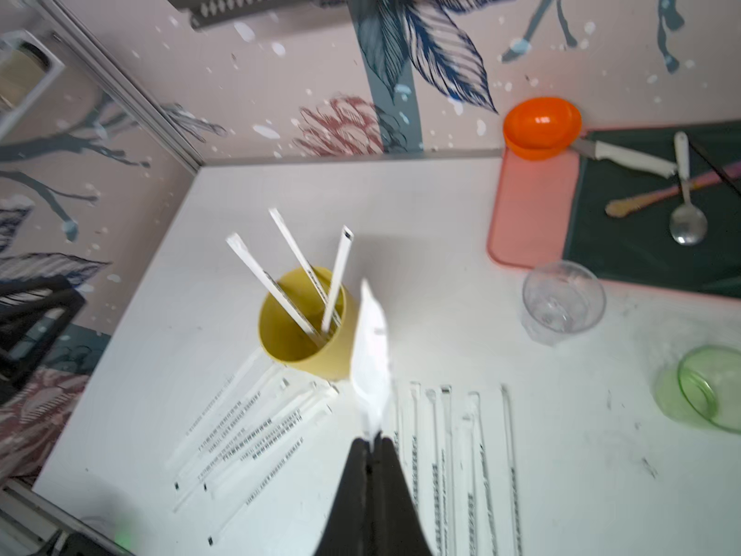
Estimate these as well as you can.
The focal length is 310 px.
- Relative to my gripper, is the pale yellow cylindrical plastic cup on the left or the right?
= left
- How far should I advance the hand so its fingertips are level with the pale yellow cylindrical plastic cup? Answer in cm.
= 26.7
